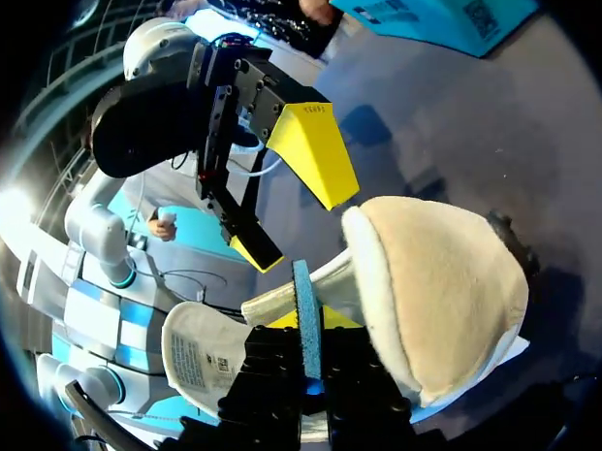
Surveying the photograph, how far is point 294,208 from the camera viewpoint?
0.39 meters

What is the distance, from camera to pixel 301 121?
61 millimetres

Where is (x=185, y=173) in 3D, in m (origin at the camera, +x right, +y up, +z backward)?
(-0.507, 0.230, -0.772)

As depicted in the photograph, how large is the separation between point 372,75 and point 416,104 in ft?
0.53

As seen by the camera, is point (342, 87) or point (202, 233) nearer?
point (342, 87)

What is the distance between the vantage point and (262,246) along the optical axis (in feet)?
0.49

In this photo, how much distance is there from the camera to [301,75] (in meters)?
1.42

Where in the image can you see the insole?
[306, 333]

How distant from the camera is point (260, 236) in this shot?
153mm

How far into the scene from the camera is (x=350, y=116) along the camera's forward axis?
0.986ft

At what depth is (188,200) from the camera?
0.83 m

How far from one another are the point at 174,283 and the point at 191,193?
1.46 m

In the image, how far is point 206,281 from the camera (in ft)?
6.87

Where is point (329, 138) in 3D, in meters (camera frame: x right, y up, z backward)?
(0.010, 0.032, -0.069)

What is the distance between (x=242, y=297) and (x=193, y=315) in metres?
2.34

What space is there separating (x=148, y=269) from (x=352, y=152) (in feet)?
2.33

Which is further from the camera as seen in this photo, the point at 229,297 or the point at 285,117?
the point at 229,297

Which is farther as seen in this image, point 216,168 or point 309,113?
point 216,168
